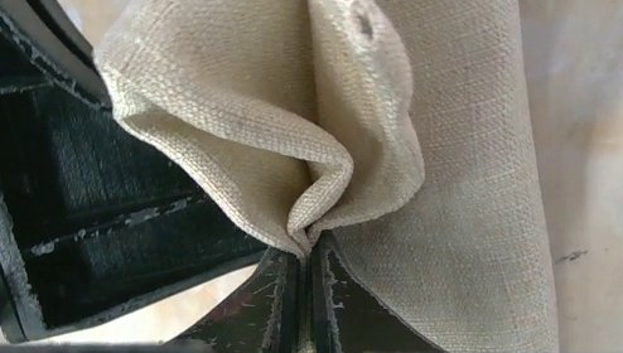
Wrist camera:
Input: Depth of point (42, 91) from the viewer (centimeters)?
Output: 12.8 cm.
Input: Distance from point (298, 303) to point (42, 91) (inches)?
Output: 3.1 in.
